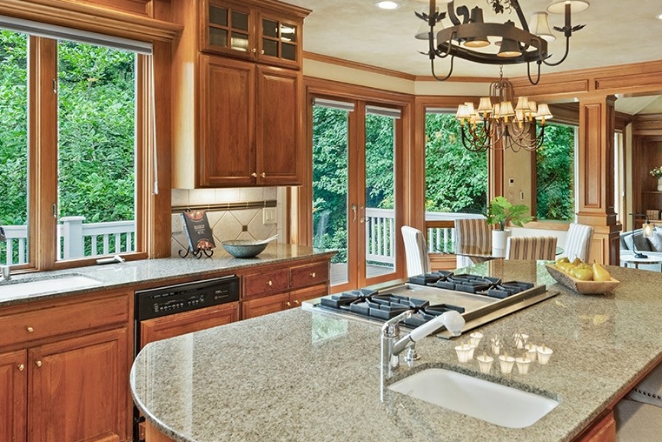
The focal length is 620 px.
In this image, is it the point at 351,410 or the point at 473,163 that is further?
the point at 473,163

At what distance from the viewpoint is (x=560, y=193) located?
9437 mm

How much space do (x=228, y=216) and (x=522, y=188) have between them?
5.07 meters

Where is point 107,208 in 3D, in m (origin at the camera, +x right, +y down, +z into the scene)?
(-1.32, -0.10, 3.93)

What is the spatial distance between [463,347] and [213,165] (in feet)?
7.87

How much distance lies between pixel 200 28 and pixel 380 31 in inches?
68.3

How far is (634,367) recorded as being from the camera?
1.77 metres

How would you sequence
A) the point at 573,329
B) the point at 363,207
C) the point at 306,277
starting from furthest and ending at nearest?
the point at 363,207
the point at 306,277
the point at 573,329

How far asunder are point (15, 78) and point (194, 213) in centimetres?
128

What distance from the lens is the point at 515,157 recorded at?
8.21m

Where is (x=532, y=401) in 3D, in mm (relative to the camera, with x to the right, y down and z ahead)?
(561, 488, 1719)

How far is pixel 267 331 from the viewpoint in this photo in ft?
7.57

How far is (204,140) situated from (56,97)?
833mm

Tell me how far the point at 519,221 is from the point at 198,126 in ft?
13.6

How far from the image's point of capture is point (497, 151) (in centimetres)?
763

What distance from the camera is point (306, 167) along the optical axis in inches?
242

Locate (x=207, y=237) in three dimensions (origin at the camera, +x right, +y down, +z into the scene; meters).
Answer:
(-0.77, 0.09, 4.13)

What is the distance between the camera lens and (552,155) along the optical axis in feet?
30.7

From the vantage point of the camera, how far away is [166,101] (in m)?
3.99

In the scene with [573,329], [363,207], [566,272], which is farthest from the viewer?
[363,207]

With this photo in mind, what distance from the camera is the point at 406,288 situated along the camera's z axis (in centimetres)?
289

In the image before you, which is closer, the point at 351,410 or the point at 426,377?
the point at 351,410

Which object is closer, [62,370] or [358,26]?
[62,370]
